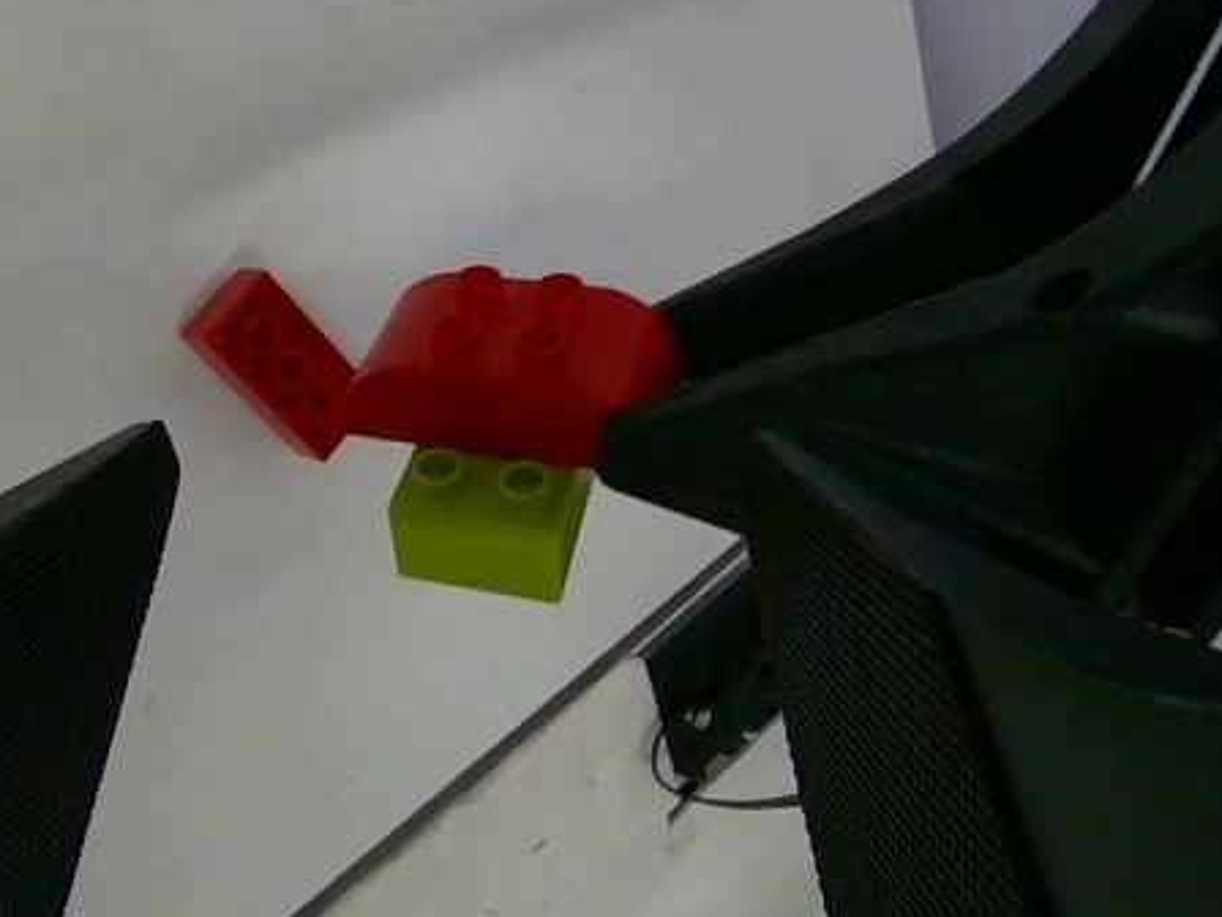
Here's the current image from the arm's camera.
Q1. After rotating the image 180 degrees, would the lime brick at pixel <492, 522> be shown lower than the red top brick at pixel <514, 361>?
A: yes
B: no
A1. B

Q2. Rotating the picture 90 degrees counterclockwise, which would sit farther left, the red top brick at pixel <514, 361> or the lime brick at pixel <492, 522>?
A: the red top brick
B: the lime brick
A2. A

